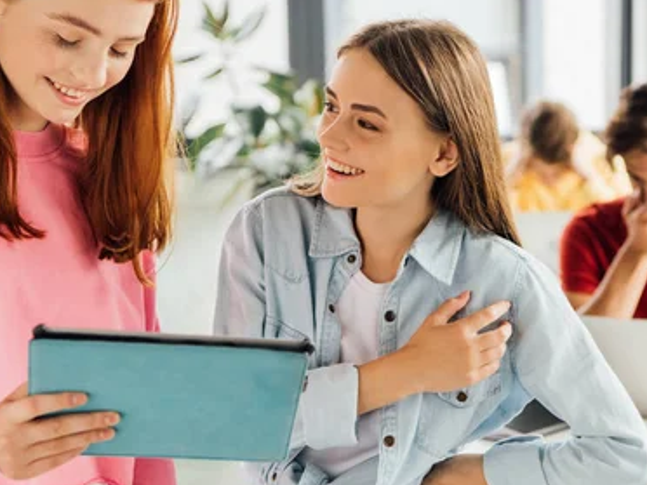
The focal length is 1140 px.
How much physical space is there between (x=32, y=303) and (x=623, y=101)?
5.80 feet

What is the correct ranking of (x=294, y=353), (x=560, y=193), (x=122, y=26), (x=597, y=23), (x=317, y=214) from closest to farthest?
(x=294, y=353) < (x=122, y=26) < (x=317, y=214) < (x=560, y=193) < (x=597, y=23)

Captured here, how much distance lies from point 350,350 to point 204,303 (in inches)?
135

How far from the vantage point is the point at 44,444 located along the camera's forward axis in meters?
1.05

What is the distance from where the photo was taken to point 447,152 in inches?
55.1

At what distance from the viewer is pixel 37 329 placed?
3.20ft

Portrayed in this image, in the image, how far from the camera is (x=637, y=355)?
205 centimetres

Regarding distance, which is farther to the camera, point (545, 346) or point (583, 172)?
point (583, 172)

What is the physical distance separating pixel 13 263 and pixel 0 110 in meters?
0.16

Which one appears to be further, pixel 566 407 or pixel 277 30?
pixel 277 30

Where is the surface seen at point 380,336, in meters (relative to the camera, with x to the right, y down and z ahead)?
(0.07, 0.11, 1.38)

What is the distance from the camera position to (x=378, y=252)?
1423 millimetres

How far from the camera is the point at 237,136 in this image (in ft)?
15.2

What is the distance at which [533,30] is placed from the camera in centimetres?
636

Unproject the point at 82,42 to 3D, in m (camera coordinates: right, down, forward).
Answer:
(-0.25, -0.21, 1.19)

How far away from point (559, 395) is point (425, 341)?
18 cm

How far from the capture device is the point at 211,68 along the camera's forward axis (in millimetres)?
5109

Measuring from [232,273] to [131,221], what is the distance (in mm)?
152

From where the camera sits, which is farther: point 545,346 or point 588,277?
point 588,277

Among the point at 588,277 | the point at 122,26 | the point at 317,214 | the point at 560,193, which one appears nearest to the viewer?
the point at 122,26

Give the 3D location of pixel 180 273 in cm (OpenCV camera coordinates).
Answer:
(-59, 13, 477)

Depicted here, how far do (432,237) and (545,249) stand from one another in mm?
2857

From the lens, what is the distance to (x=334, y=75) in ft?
4.58
